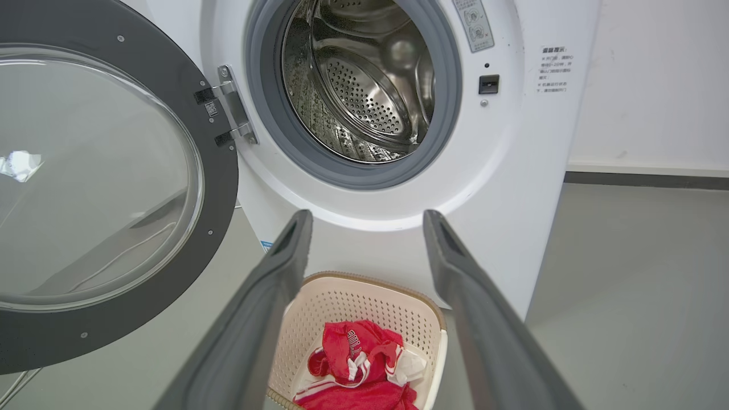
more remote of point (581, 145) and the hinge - point (581, 145)
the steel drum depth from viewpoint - 78 centimeters
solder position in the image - no solder visible
